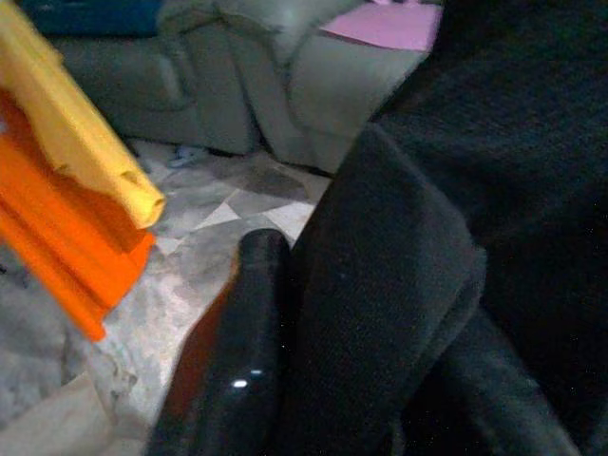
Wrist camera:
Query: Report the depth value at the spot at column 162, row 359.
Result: 872 mm.
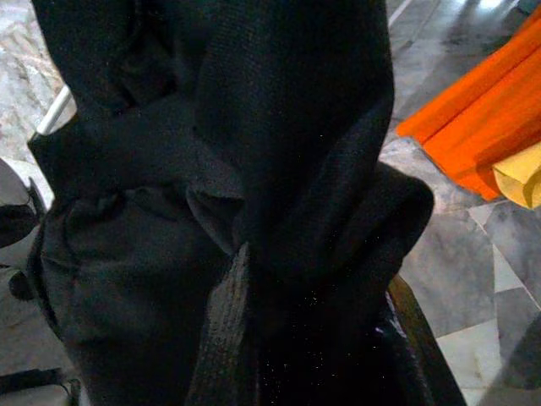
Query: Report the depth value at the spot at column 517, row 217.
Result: 1017 mm.
